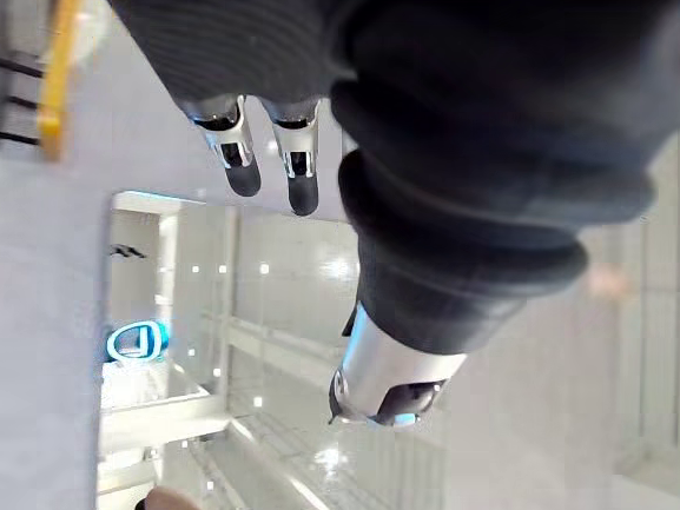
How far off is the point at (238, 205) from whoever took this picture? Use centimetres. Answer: Roughly 51 cm from the viewpoint.
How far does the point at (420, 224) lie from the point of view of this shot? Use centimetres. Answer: That's 9 cm.
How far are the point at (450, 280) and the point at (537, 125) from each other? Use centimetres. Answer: It's about 5 cm.
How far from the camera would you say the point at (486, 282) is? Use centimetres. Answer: It's 10 cm away.
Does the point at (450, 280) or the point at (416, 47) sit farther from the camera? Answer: The point at (450, 280).
